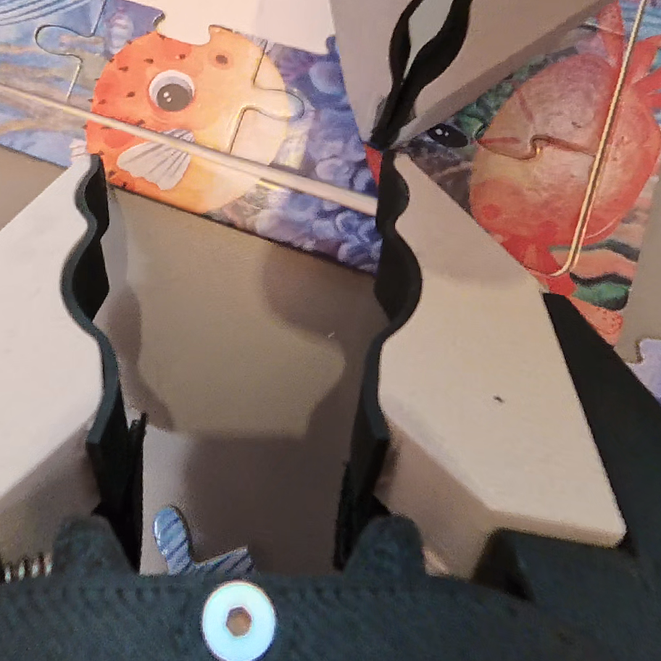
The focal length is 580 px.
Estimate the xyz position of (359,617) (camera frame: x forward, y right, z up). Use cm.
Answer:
(5.6, 0.2, -2.3)

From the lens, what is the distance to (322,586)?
0.058m

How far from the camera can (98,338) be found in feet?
0.261

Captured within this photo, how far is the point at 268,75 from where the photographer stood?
0.491ft

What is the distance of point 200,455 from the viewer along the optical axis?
0.154 metres

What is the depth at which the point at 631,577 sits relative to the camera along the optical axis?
67 mm

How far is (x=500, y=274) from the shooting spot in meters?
0.099

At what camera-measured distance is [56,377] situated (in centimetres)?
7.4

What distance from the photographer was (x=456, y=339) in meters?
0.087

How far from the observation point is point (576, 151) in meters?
0.161
